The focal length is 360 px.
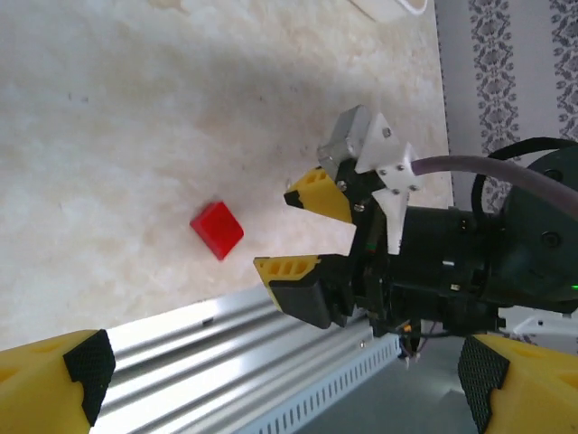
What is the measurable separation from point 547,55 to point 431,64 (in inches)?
8.11

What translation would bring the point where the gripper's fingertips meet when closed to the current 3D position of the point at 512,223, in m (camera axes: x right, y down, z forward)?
(0.103, -0.033, 0.065)

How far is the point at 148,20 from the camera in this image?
0.988 feet

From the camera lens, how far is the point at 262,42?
388 mm

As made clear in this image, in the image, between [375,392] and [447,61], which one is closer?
[375,392]

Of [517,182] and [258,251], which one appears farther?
[258,251]

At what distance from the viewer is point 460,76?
0.761 meters

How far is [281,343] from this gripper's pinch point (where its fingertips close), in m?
0.311

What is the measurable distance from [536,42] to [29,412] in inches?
34.40

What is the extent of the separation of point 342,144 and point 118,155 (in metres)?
0.186

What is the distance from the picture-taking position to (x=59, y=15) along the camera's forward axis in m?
0.256

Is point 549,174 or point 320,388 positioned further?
point 320,388

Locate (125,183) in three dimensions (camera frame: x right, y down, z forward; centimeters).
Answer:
(-12.6, -3.0, 28.3)

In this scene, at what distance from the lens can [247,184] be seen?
0.366 metres

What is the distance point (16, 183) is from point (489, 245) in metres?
0.303

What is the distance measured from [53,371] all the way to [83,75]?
0.260 m

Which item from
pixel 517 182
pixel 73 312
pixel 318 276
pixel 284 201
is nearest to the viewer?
pixel 517 182

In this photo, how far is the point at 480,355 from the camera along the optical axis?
0.085m

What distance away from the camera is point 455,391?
2.231 ft

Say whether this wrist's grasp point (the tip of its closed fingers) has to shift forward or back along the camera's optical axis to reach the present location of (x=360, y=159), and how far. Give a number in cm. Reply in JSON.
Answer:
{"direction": "forward", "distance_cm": 9.0}

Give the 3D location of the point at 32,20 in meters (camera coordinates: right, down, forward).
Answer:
(-0.174, -0.139, 0.244)

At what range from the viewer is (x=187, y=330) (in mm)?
315

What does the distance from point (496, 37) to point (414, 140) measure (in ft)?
1.033

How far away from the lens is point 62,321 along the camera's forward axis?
0.249 metres

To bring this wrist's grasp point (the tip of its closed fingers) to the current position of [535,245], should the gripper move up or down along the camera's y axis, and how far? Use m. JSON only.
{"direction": "up", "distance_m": 0.023}

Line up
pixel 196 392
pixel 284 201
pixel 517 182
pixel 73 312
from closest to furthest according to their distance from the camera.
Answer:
pixel 517 182
pixel 73 312
pixel 196 392
pixel 284 201

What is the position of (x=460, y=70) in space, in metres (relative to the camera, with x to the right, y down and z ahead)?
(0.383, -0.322, 0.760)
